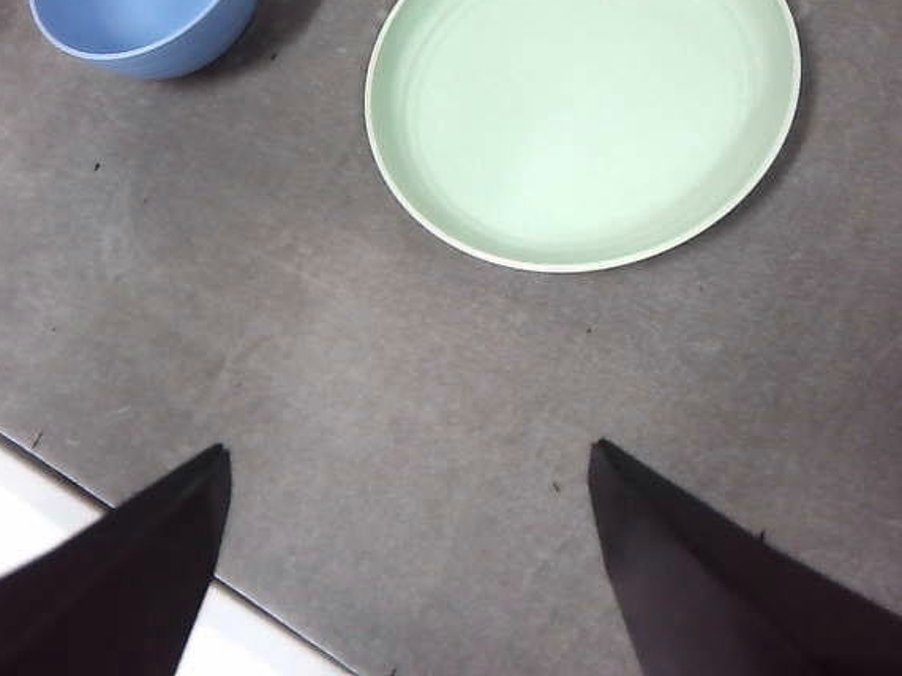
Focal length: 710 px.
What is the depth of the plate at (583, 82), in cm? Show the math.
Actual size ≈ 19.9 cm
Edge pixels: (365, 95), (798, 95)
Size in the image = 798 − 365 = 433 px
Depth = focal length × actual size / size in the image = 710 × 19.9 / 433 = 32.6 cm
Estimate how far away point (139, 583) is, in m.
0.089
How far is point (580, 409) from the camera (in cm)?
31.7
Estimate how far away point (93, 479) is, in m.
0.362
